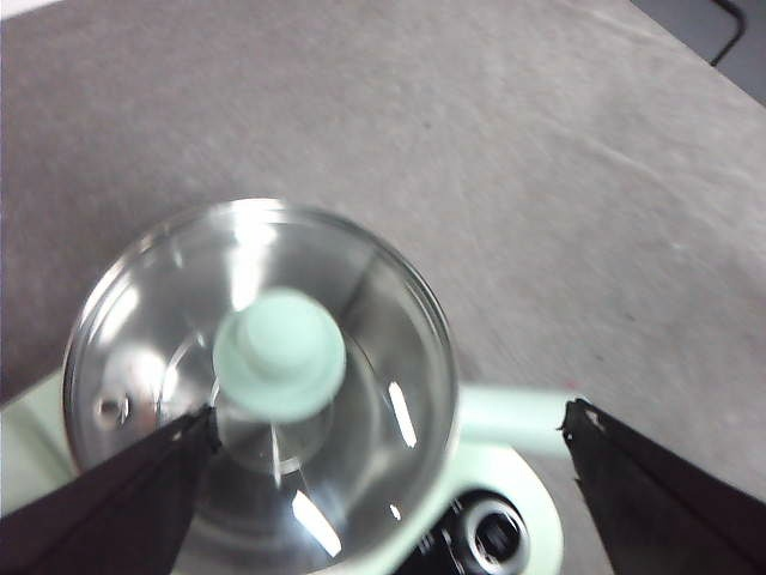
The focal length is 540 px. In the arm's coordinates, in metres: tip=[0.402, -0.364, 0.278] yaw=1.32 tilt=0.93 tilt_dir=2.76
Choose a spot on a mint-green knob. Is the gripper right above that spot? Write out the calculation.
Mint-green knob: at (278, 350)
Spot straight below the gripper: (346, 512)
Offset right in the image ≈ -0.032 m
Offset up in the image ≈ 0.043 m
Image right, in the arm's axes = (cos(yaw), sin(yaw)) = (cos(1.32), sin(1.32)) = (0.248, 0.969)
Image up, in the arm's axes = (-sin(yaw), cos(yaw)) = (-0.969, 0.248)
Move = offset right × image right + offset up × image up = -0.032 × (0.248, 0.969) + 0.043 × (-0.969, 0.248) = (-0.050, -0.020) m
Goal = tip + move = (0.402, -0.364) + (-0.050, -0.020) = (0.352, -0.384) m
Length of the move = √((-0.050)² + (-0.020)²) = 0.054 m
Lined up (within 0.02 m)? 0.054 ≥ 0.02, so no
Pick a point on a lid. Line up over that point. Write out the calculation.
Lid: at (267, 310)
Spot straight below the gripper: (346, 512)
Offset right in the image ≈ -0.036 m
Offset up in the image ≈ 0.056 m
Image right, in the arm's axes = (cos(yaw), sin(yaw)) = (cos(1.32), sin(1.32)) = (0.248, 0.969)
Image up, in the arm's axes = (-sin(yaw), cos(yaw)) = (-0.969, 0.248)
Move = offset right × image right + offset up × image up = -0.036 × (0.248, 0.969) + 0.056 × (-0.969, 0.248) = (-0.063, -0.021) m
Goal = tip + move = (0.402, -0.364) + (-0.063, -0.021) = (0.339, -0.385) m
Length of the move = √((-0.063)² + (-0.021)²) = 0.066 m
Lined up already (within 0.02 m)? 0.066 ≥ 0.02, so no
